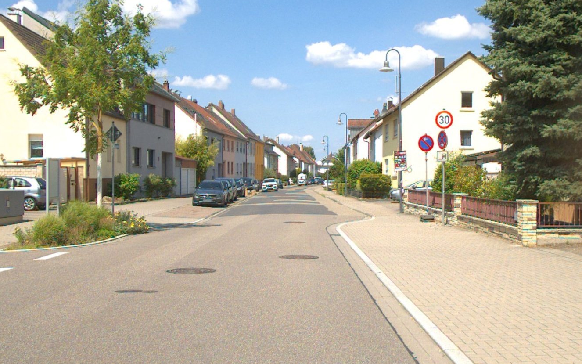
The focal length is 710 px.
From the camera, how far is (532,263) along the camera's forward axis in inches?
490

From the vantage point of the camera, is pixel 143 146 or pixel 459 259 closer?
pixel 459 259

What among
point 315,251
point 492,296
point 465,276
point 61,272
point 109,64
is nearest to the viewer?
point 492,296

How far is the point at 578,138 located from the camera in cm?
1656

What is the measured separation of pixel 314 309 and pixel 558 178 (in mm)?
10344

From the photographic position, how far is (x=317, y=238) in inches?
740

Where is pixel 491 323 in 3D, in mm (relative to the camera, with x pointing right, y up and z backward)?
(2149, -1443, -7541)

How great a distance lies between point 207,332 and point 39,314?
2.33 meters

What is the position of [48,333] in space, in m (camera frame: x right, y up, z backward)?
(-2.45, -1.46, -7.25)

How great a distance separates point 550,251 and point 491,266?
2866 millimetres

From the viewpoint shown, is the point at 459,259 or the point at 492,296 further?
the point at 459,259

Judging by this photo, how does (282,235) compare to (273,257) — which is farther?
(282,235)

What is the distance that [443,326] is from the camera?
7.46 meters

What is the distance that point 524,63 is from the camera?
1687 centimetres

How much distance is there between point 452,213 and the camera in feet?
75.9

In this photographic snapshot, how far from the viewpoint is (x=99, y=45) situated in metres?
20.0

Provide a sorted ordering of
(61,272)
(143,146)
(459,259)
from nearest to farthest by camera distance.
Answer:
(61,272), (459,259), (143,146)

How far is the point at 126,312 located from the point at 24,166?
27.4 meters

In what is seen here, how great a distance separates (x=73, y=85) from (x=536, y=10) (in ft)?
40.1

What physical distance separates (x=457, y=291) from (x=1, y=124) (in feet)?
117

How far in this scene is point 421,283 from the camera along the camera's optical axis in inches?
419

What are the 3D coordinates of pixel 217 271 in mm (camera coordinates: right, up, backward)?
(-1228, -1423, -11931)

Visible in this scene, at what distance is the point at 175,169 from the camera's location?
203 ft
